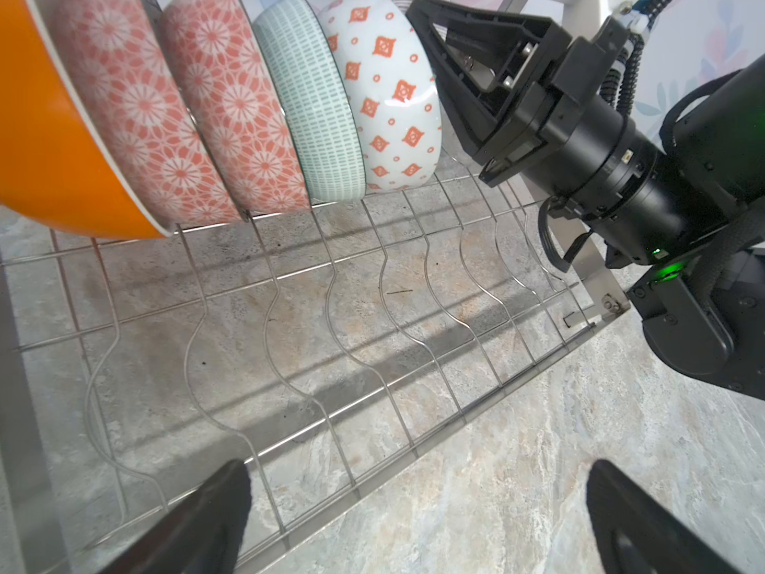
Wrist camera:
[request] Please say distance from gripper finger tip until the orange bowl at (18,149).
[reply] 171 millimetres
